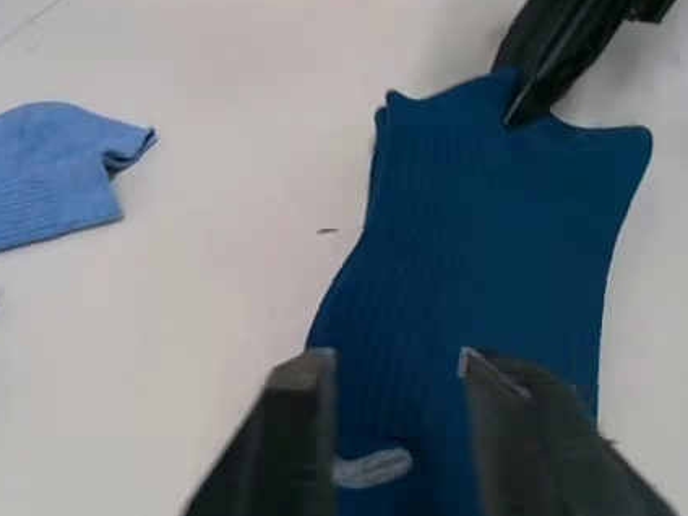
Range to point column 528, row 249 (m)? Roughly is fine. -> 0.20 m
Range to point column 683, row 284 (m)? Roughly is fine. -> 0.21 m
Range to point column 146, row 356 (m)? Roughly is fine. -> 0.19 m
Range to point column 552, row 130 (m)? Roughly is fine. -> 0.25 m
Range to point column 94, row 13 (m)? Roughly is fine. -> 0.38 m
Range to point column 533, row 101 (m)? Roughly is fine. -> 0.25 m
